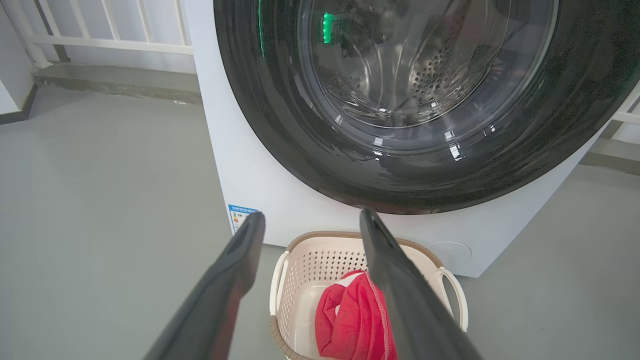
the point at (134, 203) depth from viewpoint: 65 cm
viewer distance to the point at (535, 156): 30 cm
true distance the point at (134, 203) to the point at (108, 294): 26 cm
